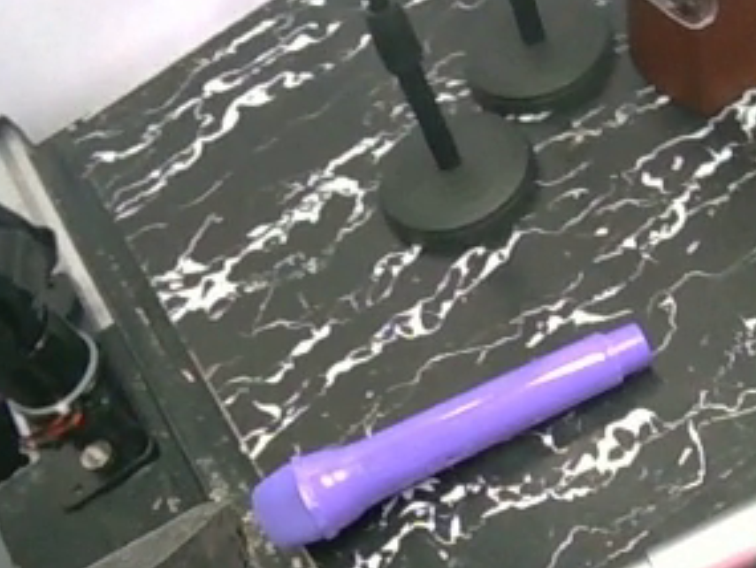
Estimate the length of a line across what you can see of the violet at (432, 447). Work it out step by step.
True span ≈ 23.3 cm
Edge pixels: (257, 521), (651, 356)
Apparent span = √((651 − 257)² + (521 − 356)²) = 427 px
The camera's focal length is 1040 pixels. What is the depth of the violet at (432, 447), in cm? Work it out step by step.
Depth = focal length × true span / apparent span = 1040 × 23.3 / 427 = 56.7 cm
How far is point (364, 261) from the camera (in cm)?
69.2
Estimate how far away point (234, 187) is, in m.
0.765
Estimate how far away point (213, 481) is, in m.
0.639
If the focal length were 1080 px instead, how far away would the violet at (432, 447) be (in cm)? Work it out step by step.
Depth = focal length × true span / apparent span = 1080 × 23.3 / 427 = 58.9 cm
